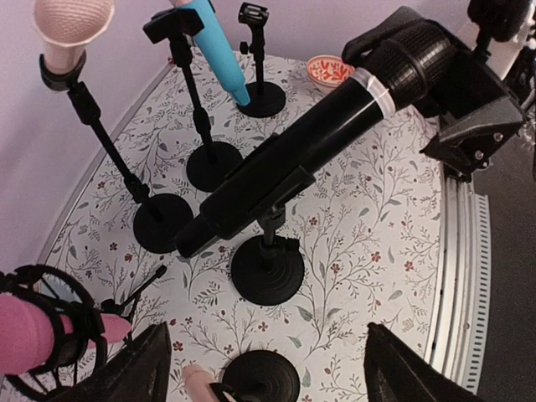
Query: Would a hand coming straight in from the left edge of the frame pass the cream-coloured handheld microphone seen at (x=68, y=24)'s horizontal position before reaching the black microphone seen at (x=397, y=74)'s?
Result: Yes.
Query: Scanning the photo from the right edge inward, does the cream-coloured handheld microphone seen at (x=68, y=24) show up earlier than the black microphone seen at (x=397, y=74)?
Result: No.
